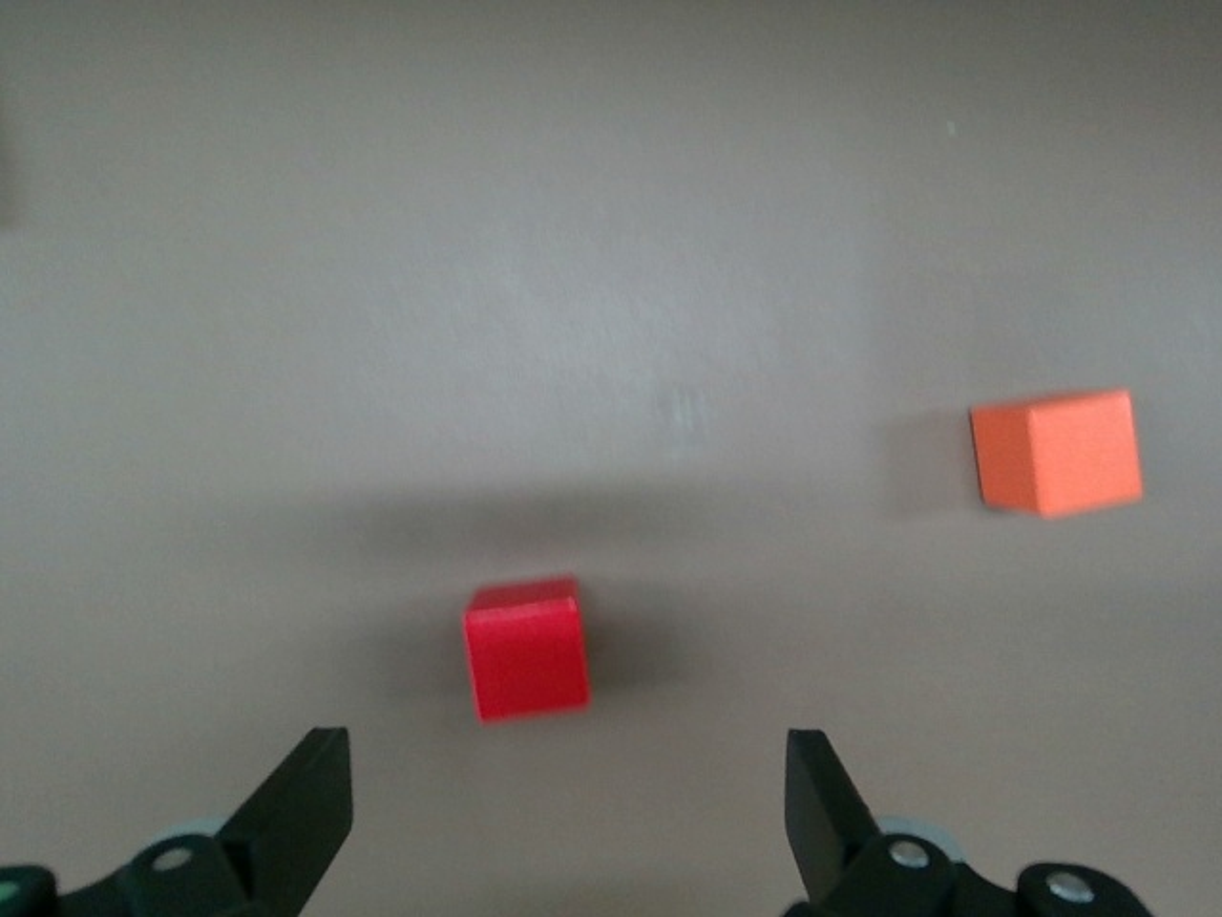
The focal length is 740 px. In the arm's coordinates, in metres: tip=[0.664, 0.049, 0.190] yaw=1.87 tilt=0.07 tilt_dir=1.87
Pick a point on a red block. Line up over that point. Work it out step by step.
Red block: at (520, 625)
Going straight down, the gripper lands at: (568, 558)
Gap right in the picture: about -0.020 m
Gap up in the picture: about -0.019 m
Picture right, in the arm's axes = (cos(yaw), sin(yaw)) = (cos(1.87), sin(1.87)) = (-0.295, 0.956)
Picture up, in the arm's axes = (-sin(yaw), cos(yaw)) = (-0.956, -0.295)
Move = gap right * picture right + gap up * picture up = -0.020 * (-0.295, 0.956) + (-0.019) * (-0.956, -0.295) = (0.024, -0.014) m
New position = tip + move = (0.664, 0.049) + (0.024, -0.014) = (0.688, 0.035) m
Distance to move = sqrt(0.024^2 + (-0.014)^2) = 0.028 m
Lined up before the move (within 0.02 m)? 0.028 >= 0.02, so no
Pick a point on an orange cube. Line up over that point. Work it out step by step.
Orange cube: at (1054, 457)
Going straight down, the gripper lands at: (568, 558)
Gap right in the picture: about 0.219 m
Gap up in the picture: about 0.048 m
Picture right, in the arm's axes = (cos(yaw), sin(yaw)) = (cos(1.87), sin(1.87)) = (-0.295, 0.956)
Picture up, in the arm's axes = (-sin(yaw), cos(yaw)) = (-0.956, -0.295)
Move = gap right * picture right + gap up * picture up = 0.219 * (-0.295, 0.956) + 0.048 * (-0.956, -0.295) = (-0.110, 0.195) m
New position = tip + move = (0.664, 0.049) + (-0.110, 0.195) = (0.554, 0.244) m
Distance to move = sqrt((-0.110)^2 + 0.195^2) = 0.224 m
Lined up before the move (within 0.02 m)? 0.224 >= 0.02, so no
